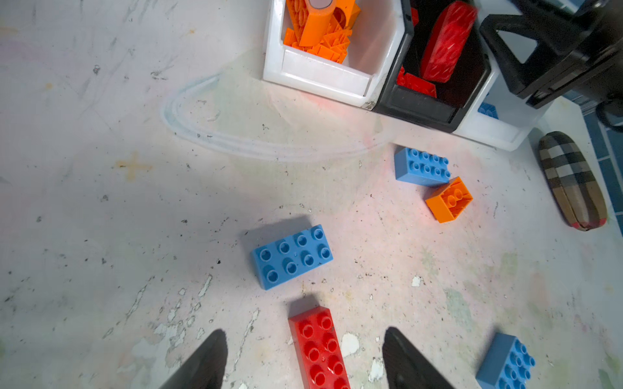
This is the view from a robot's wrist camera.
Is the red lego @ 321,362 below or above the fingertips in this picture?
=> below
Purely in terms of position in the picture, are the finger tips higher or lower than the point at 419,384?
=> higher
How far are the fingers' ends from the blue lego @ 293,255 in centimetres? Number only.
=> 8.6
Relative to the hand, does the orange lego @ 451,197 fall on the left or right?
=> right
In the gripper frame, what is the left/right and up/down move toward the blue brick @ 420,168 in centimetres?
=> right: 13.5, up: 1.3
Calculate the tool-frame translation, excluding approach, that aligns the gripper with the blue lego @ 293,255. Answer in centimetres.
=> left: 0.9, down: 2.6
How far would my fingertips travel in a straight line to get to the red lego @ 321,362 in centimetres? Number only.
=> 9.4
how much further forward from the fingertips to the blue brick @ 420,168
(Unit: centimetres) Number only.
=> 18.2
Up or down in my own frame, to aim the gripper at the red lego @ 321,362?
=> down
